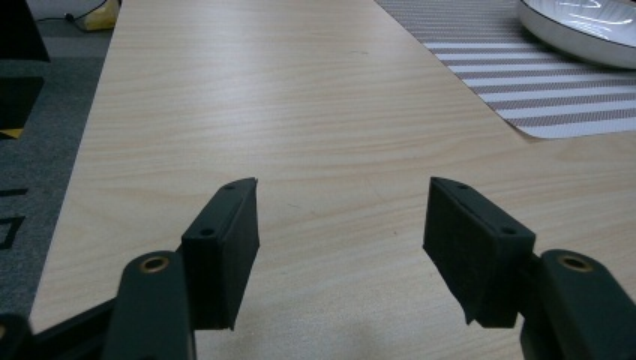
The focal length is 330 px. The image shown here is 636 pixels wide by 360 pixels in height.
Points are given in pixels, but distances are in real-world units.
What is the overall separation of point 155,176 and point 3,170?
3.833 ft

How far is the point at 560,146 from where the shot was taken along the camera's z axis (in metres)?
0.23

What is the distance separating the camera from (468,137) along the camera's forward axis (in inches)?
8.68

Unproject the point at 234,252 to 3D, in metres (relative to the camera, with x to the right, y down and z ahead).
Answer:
(-0.020, 0.017, 0.079)

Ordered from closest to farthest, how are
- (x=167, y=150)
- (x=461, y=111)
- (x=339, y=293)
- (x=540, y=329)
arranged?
(x=540, y=329) → (x=339, y=293) → (x=167, y=150) → (x=461, y=111)

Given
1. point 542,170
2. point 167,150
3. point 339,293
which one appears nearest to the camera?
point 339,293

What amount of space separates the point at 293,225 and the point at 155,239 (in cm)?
6.0

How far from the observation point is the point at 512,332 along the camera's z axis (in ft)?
0.43

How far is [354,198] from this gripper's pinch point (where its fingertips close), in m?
0.06

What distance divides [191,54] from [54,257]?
0.18 m

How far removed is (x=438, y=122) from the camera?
9.01 inches

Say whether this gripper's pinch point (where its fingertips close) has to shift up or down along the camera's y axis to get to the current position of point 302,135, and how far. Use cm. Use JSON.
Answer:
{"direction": "up", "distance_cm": 3.5}

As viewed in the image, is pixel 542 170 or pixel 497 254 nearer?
pixel 497 254

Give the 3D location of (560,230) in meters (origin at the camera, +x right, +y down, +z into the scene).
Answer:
(0.129, 0.027, 0.173)

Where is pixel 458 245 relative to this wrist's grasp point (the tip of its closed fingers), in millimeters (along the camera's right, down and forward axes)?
(27, 9, -29)

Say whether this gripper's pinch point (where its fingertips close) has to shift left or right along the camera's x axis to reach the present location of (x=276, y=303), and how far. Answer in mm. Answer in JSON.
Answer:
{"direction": "left", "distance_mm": 26}

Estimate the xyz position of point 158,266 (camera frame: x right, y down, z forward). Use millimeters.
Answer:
(-33, 18, 67)

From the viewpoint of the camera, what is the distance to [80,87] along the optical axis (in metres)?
1.27

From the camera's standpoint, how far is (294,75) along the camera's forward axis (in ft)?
0.81

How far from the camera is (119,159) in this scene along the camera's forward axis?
0.17m

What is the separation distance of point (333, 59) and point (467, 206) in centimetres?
22.1

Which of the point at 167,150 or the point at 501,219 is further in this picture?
the point at 167,150

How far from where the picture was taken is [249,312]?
122 millimetres

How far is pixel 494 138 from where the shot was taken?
0.733 feet

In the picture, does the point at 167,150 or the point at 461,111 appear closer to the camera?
the point at 167,150

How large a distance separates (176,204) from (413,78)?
0.684ft

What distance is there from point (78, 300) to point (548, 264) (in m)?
0.14
